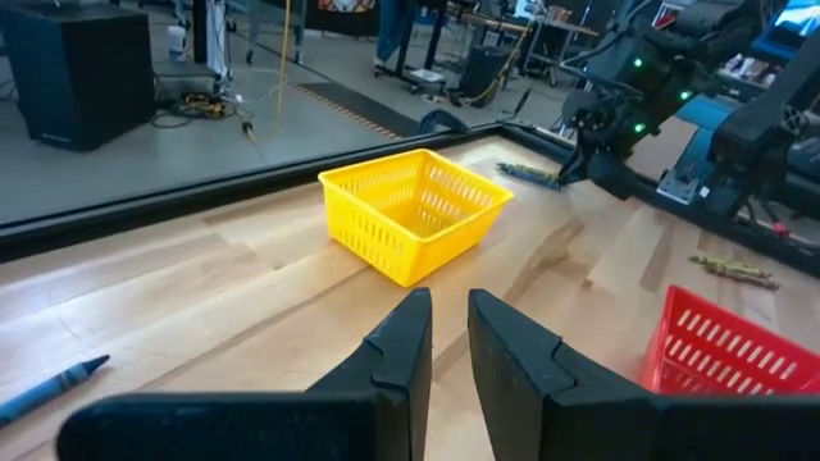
Input: Tell me whether the jaws would still fall short of the blue crayon once pushed 30 millimeters along their axis. (Y/N)
Output: Y
Input: Tell me whether the jaws would still fall short of the yellow basket at (x=414, y=206) once pushed 450 millimeters along their axis. (Y/N)
Output: N
Input: Tell me whether the jaws would still fall short of the red basket at (x=713, y=354) once pushed 400 millimeters along their axis. (Y/N)
Output: N
Input: From the wrist camera's point of view, how high or low is the blue crayon relative to the gripper's aim (millimeters)?
Output: 82 millimeters down
Input: In the wrist cam view, is the red basket at (x=713, y=354) up or down from where the gripper points, and by how much (millimeters)?
Output: 135 millimeters down
Input: hand lined up w/ the yellow basket at (x=414, y=206) to within 28 millimeters? (Y/N)
Output: N
Input: right of the claw: the red basket at (x=713, y=354)? (Y/N)
Output: Y
